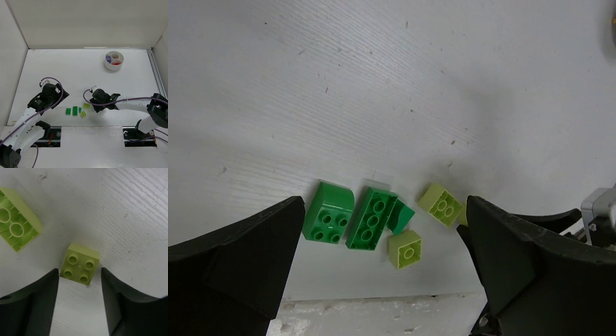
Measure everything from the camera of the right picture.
The lateral correction needed for the long dark green brick at [371, 218] is to the left.
